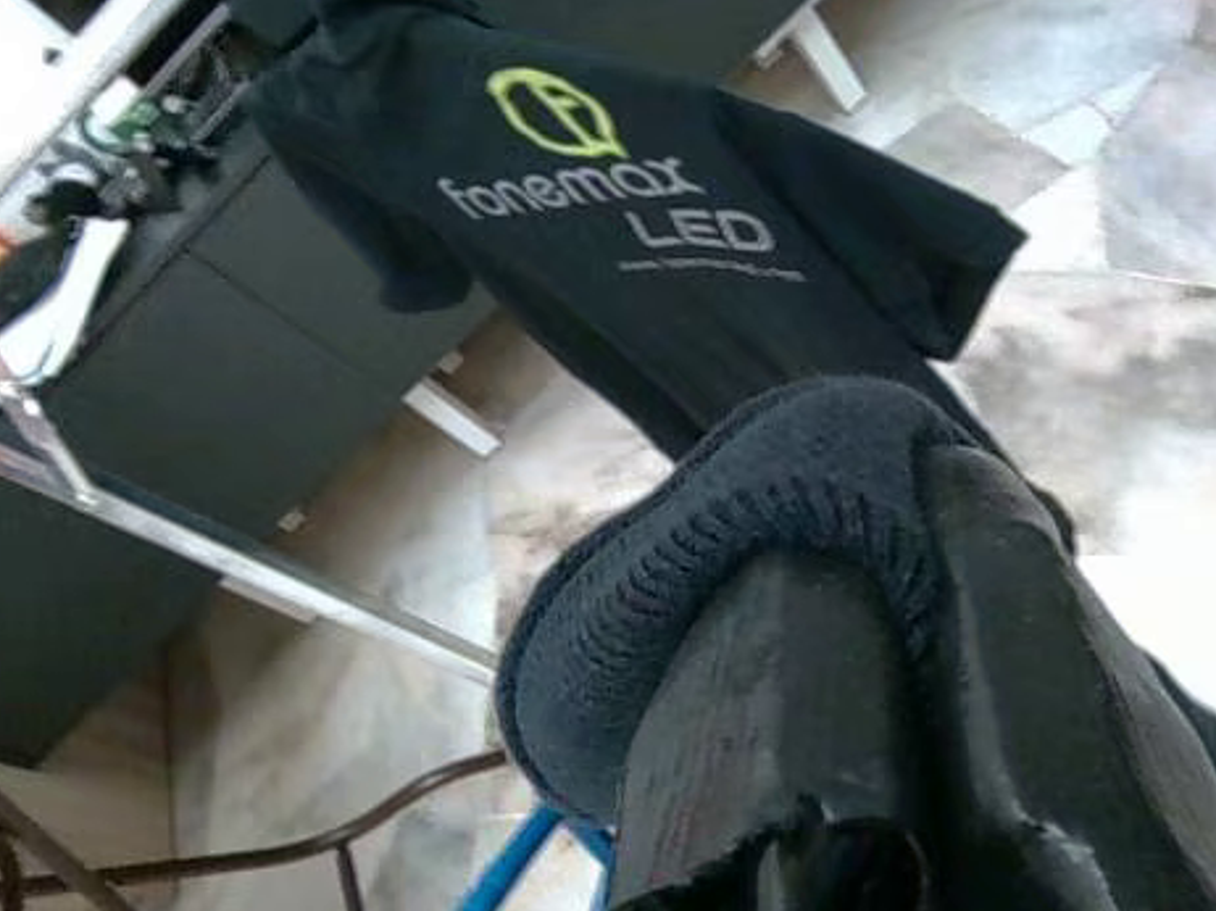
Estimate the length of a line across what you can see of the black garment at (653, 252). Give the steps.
Actual span ≈ 45.2 cm
Endpoints: (257, 90), (929, 366)
Span in the image = √((929 - 257)² + (366 - 90)²) = 726 px
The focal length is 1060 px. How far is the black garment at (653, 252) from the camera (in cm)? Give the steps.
Depth = focal length · actual span / span in the image = 1060 · 45.2 / 726 = 66.0 cm
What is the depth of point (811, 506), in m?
0.074
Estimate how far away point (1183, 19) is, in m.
1.266
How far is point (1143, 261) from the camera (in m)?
1.137
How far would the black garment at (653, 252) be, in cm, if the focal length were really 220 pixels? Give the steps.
Depth = focal length · actual span / span in the image = 220 · 45.2 / 726 = 13.7 cm
